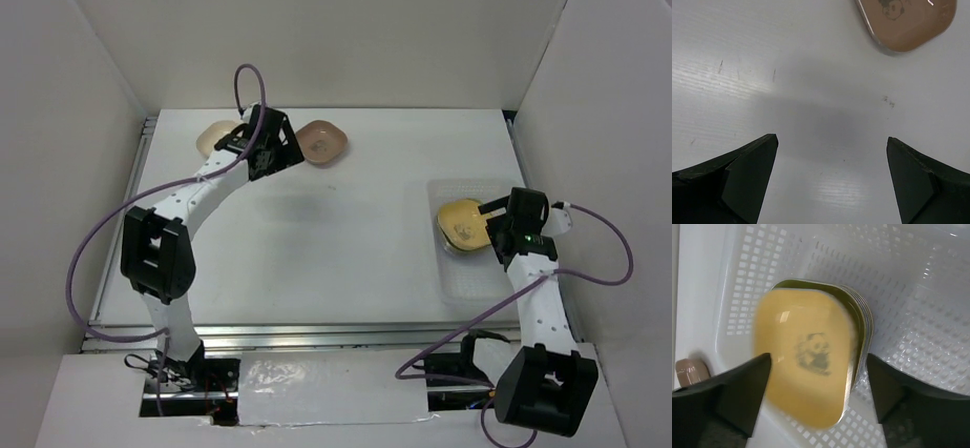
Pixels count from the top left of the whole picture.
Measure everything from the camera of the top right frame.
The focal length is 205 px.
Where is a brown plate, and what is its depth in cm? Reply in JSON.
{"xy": [906, 17], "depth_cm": 30.8}
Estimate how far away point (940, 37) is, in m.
0.33
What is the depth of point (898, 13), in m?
0.30
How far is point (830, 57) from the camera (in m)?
0.29
